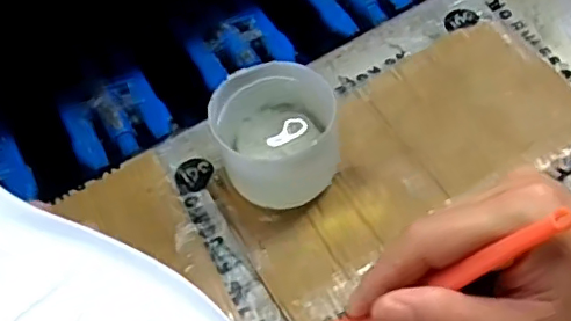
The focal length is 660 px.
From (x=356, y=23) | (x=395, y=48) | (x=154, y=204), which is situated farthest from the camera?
(x=356, y=23)

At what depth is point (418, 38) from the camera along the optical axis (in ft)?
2.012

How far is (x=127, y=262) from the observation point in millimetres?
318

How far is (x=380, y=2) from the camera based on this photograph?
2.221ft

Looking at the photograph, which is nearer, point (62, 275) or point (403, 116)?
point (62, 275)

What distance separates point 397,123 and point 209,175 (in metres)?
0.168

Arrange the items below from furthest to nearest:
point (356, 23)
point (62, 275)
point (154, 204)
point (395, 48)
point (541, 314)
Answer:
point (356, 23)
point (395, 48)
point (154, 204)
point (62, 275)
point (541, 314)

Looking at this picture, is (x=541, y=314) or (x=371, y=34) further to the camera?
(x=371, y=34)

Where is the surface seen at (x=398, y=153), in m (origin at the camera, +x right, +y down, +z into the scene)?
(0.097, -0.006, 0.560)

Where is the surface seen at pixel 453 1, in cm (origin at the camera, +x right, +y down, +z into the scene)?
(16.2, -15.4, 62.9)

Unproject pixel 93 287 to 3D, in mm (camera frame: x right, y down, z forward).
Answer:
(-86, 57, 301)

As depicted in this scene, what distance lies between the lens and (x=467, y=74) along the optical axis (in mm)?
582

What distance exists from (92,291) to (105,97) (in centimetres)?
37.6

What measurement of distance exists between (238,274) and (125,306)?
222 mm

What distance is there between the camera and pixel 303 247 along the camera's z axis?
525mm

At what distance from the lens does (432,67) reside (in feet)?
1.934

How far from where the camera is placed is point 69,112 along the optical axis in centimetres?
65.7

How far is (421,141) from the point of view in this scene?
1.846 ft

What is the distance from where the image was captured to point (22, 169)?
632mm

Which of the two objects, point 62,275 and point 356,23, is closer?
point 62,275

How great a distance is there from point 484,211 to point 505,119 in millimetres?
333

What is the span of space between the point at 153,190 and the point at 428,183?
23.0cm

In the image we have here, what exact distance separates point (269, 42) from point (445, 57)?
180 millimetres
